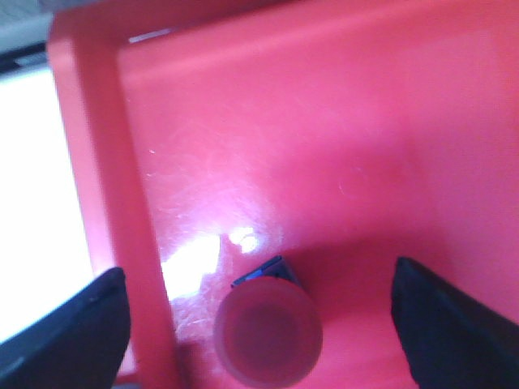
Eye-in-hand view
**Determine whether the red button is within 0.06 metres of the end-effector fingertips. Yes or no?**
Yes.

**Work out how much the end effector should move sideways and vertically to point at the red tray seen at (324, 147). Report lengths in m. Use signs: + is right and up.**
[+0.035, +0.015]

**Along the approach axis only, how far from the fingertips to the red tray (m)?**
0.109

